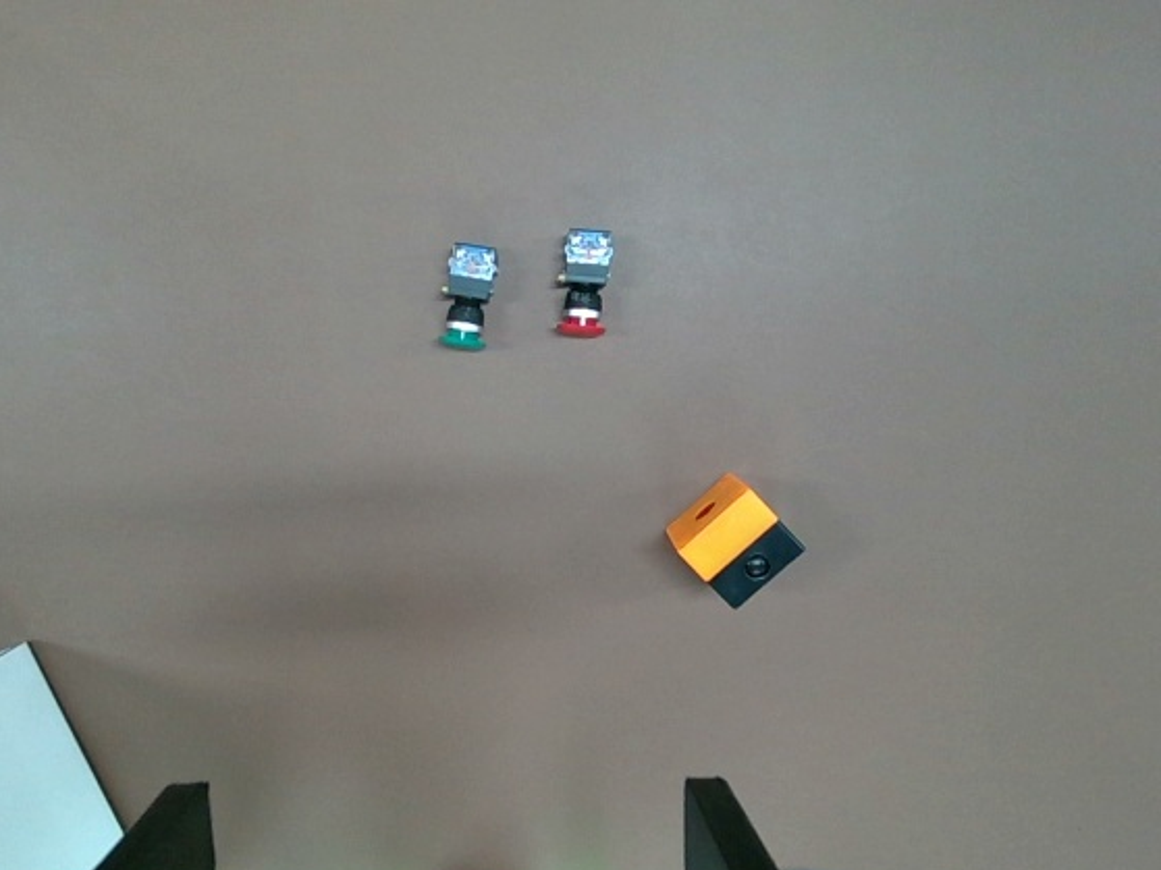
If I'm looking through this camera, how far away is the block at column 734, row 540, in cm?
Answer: 59.7 cm
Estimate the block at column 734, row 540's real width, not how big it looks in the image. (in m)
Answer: 0.086 m
